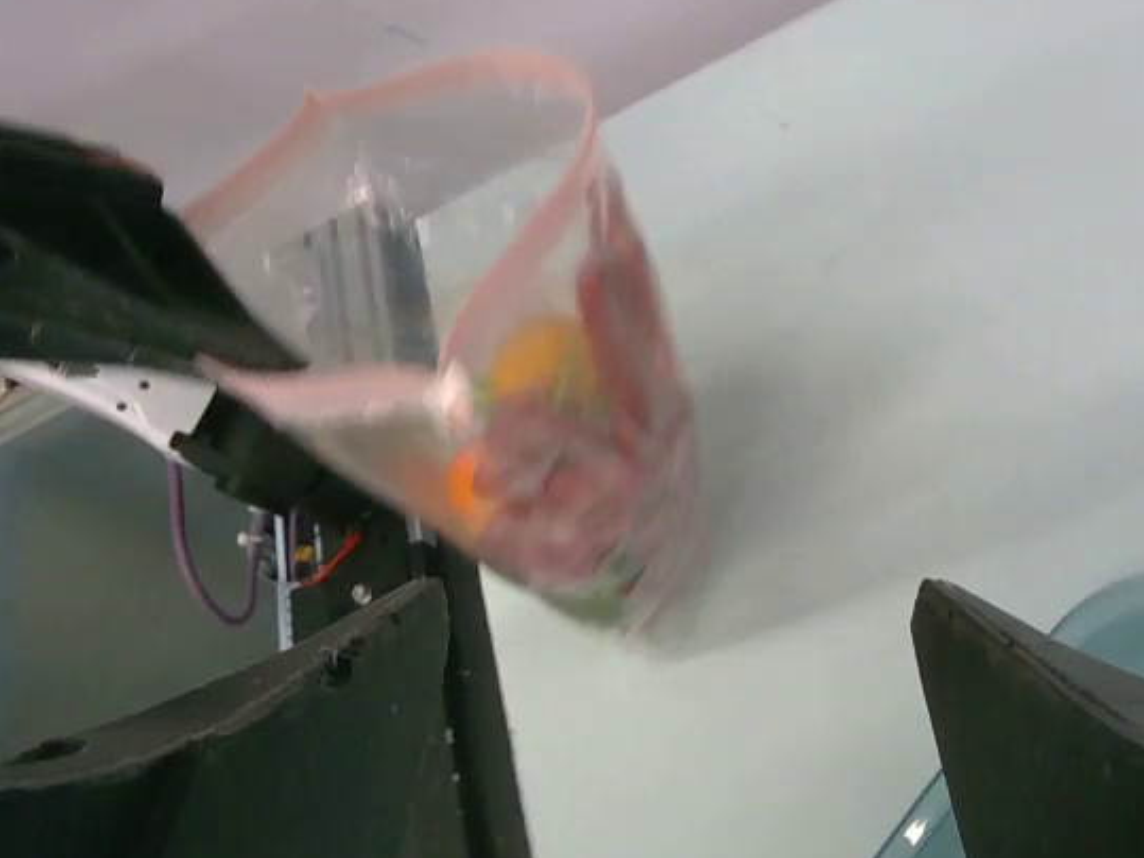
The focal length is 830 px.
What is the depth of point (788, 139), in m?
0.638
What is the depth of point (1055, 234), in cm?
53.4
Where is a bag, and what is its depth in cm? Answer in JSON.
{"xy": [523, 374], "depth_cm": 28.0}
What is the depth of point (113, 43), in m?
0.607
